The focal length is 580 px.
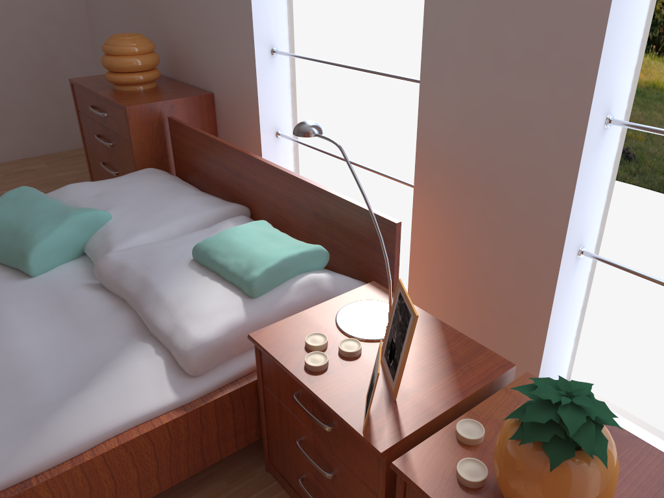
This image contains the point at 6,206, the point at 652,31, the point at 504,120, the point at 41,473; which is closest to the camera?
the point at 41,473

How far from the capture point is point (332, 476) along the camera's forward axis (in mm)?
1175

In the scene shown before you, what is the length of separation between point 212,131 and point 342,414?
1931 millimetres

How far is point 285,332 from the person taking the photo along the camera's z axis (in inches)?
50.6

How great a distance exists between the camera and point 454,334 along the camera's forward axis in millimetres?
1275

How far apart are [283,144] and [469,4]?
4.00 feet

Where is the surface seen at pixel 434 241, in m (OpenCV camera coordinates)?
(0.31, -0.02, 1.75)

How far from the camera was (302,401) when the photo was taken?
47.2 inches

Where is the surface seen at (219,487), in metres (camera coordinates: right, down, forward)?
(-0.28, 0.60, 1.43)

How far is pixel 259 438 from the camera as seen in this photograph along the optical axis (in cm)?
145

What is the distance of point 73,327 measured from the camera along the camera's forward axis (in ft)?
5.03

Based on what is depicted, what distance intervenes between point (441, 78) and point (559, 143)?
386 millimetres

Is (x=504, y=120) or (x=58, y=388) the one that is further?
(x=504, y=120)

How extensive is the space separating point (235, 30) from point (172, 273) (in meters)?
1.19

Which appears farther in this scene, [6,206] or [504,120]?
[6,206]

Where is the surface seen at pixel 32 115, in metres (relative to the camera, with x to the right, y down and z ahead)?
(-1.94, -0.87, 3.74)

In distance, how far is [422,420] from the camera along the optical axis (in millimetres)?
1041

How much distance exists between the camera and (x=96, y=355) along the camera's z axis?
4.67ft

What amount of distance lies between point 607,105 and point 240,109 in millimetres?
1582

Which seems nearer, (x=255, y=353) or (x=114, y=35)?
(x=255, y=353)

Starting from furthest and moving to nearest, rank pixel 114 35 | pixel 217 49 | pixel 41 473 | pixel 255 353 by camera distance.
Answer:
1. pixel 114 35
2. pixel 217 49
3. pixel 255 353
4. pixel 41 473

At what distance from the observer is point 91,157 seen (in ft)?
10.2

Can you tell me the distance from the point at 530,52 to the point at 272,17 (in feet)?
4.06
